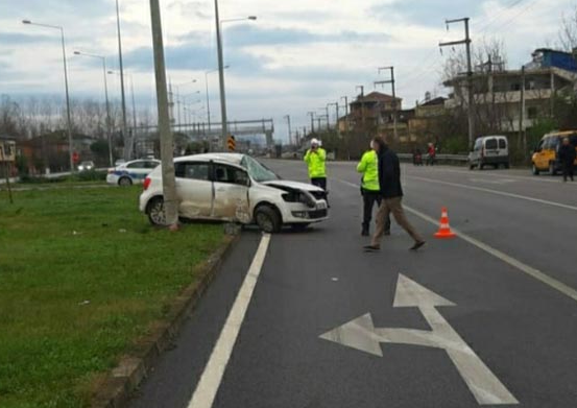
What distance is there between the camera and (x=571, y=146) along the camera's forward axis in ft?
108

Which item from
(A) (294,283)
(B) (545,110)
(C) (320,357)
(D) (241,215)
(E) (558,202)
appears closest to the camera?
(C) (320,357)

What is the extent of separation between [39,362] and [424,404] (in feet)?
9.74

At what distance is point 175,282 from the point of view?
9827mm

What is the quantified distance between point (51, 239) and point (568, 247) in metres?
9.70

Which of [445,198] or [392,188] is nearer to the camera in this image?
[392,188]

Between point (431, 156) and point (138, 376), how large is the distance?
204 ft

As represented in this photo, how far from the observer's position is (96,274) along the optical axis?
10.6 m

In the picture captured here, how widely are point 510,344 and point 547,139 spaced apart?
111 feet

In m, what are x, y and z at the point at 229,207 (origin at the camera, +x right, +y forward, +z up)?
(-1.28, 17.03, -0.07)

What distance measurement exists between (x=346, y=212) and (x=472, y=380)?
15.5 metres

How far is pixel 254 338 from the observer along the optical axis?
732 cm

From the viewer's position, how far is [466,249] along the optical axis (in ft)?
42.2

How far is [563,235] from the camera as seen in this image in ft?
46.4

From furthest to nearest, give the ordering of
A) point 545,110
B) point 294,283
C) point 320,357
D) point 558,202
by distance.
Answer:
point 545,110
point 558,202
point 294,283
point 320,357

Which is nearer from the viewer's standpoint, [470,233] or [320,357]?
[320,357]

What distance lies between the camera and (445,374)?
236 inches

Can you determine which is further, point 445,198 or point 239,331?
point 445,198

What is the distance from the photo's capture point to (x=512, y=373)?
19.6 ft

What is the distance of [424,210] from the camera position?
816 inches

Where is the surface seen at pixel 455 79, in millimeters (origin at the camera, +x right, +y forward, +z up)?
(16439, 77673, 12227)

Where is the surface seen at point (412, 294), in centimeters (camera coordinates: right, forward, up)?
(144, 917, -105)

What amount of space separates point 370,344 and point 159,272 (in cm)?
438
